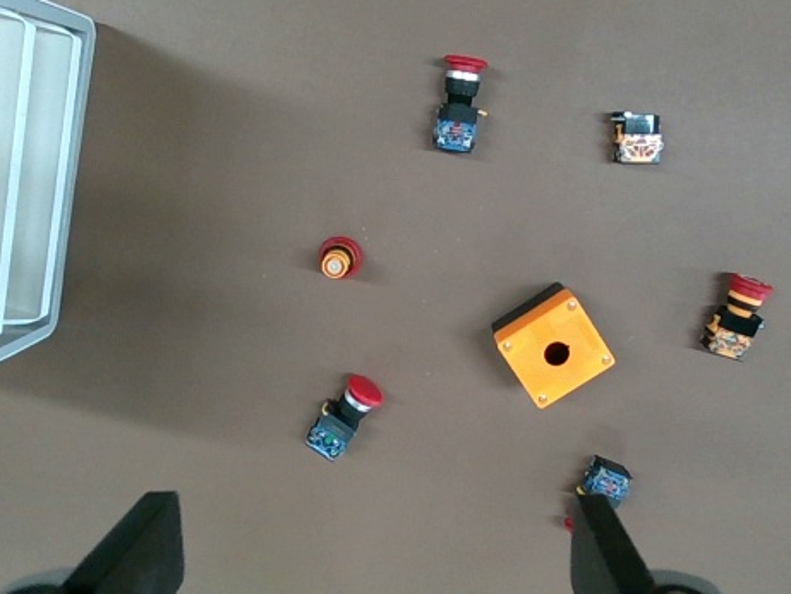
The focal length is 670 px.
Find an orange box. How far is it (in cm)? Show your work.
Position in the image: (548, 337)
Edge pixels: (513, 369), (588, 321)
Size in the image = √((588 − 513)² + (369 − 321)²) = 89 px
Real size ≈ 7.6 cm
Depth = focal length × real size ÷ size in the image = 670 × 7.6 ÷ 89 = 57.2 cm
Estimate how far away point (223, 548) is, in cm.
67.6
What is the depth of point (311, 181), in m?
0.597
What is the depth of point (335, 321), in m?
0.626
